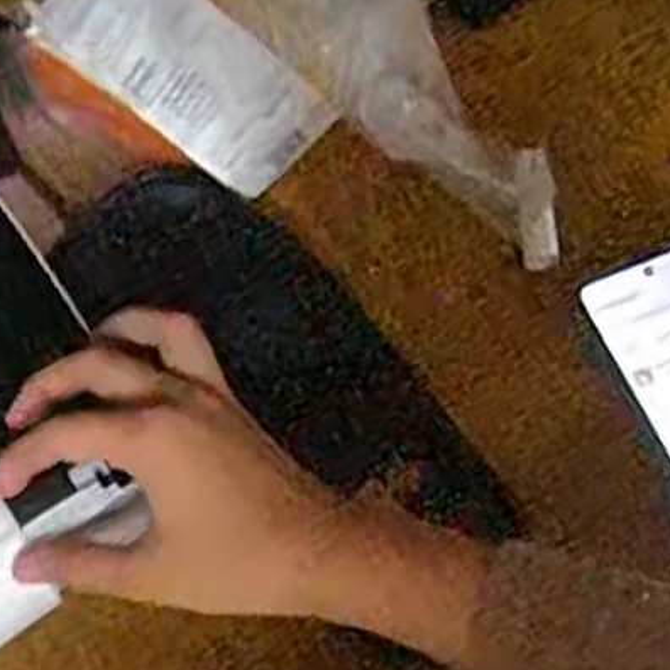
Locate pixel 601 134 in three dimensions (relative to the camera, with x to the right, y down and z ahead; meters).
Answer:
(0.133, -0.100, 0.596)

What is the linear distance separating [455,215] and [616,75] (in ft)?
0.531

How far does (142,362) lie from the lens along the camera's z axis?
42.0 centimetres

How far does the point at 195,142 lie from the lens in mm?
510

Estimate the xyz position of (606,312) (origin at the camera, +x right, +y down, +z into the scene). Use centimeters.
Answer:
(12.2, -1.0, 53.7)

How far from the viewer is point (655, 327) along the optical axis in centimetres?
53.2

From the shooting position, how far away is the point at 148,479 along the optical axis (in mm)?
395

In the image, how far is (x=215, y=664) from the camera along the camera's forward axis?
399mm

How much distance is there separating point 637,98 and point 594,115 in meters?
0.024

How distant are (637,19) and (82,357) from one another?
0.346 m

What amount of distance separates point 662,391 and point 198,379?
0.707 feet

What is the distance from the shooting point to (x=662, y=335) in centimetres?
53.0

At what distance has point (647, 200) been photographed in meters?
0.588

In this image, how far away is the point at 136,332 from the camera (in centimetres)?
43.0

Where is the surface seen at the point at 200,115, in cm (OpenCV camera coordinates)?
(-5.6, -9.2, 50.7)

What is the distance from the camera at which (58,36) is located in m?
0.515
